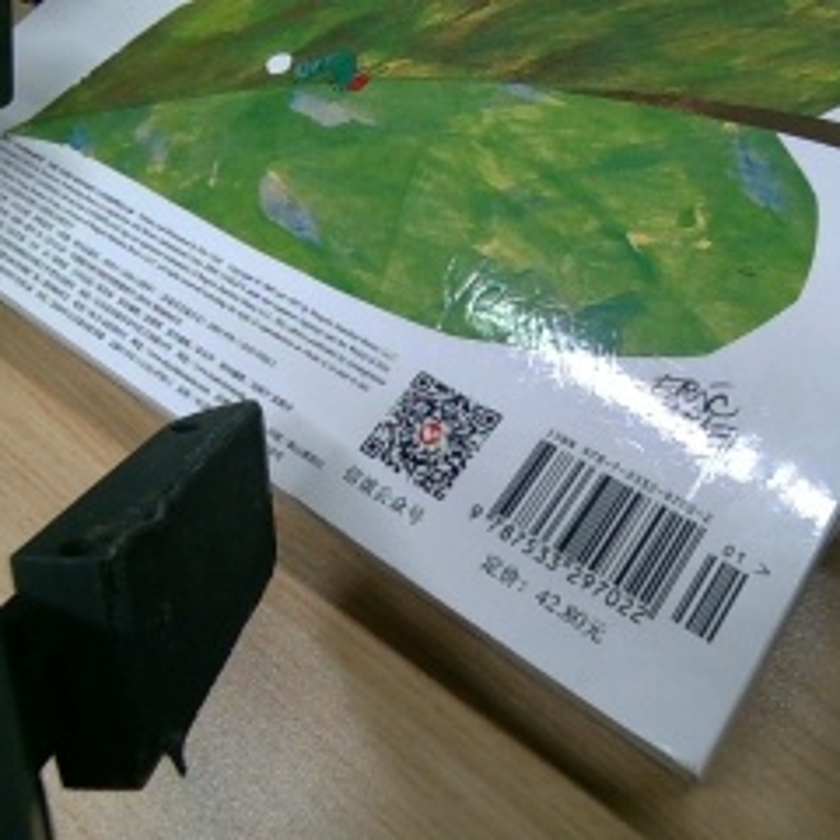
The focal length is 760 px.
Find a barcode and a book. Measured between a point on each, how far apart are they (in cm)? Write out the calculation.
Barcode: pixel (621, 533), depth ≈ 8.6 cm
Book: pixel (558, 239), depth ≈ 10.5 cm
Gap in the image plane ≈ 3.8 cm
Depth gap = 10.5 − 8.6 = 1.9 cm
Total distance = √(gap in the image plane² + depth gap²) = √(3.8² + 1.9²) = 4.2 cm
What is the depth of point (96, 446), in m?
0.129
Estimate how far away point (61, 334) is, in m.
0.116
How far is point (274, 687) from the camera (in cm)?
10.7
